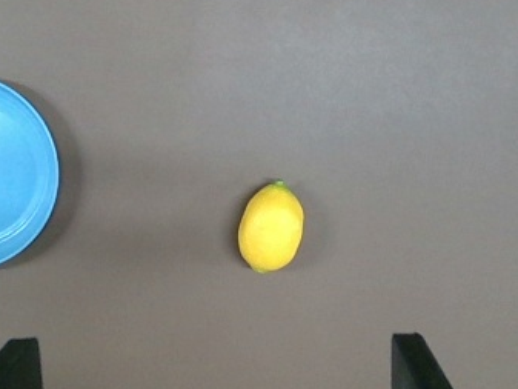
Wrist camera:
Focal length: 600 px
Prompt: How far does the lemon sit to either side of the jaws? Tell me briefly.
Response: Should be 29 millimeters to the right.

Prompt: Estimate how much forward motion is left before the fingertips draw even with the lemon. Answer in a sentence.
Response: I'd say 391 millimeters.

